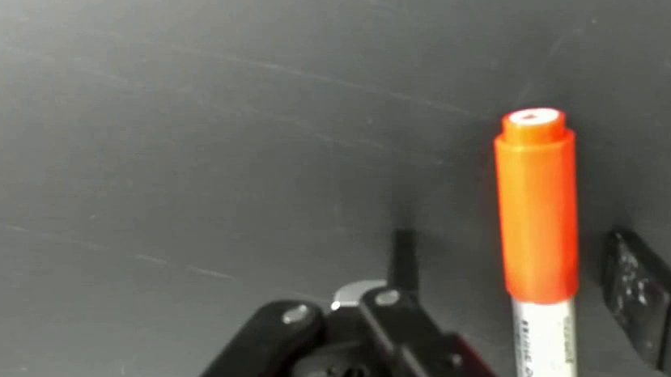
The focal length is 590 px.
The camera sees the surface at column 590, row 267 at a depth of 16.4 cm.
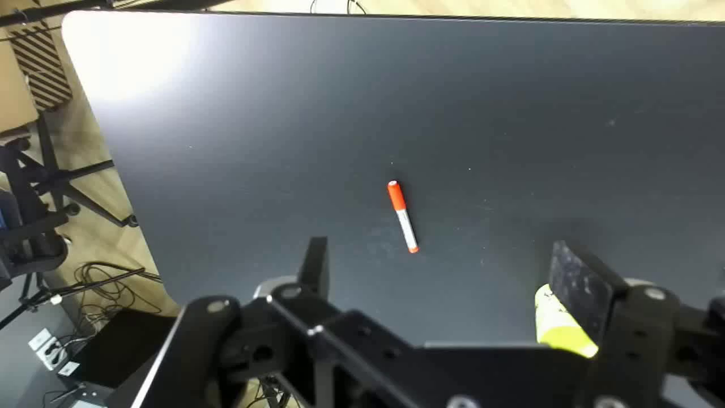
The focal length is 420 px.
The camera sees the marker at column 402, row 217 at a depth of 69.9 cm.
